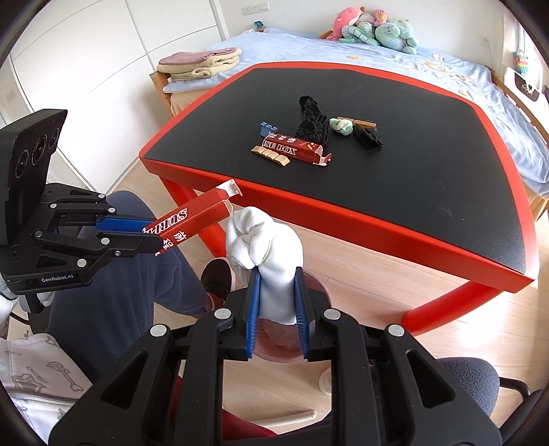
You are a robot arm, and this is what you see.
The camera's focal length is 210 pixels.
The spot at [263, 277] — depth? Roughly is fine.
~11 cm
The spot at [248, 116] — depth? Roughly is fine.
~34 cm
The spot at [411, 212] — depth? Roughly is fine.
~18 cm
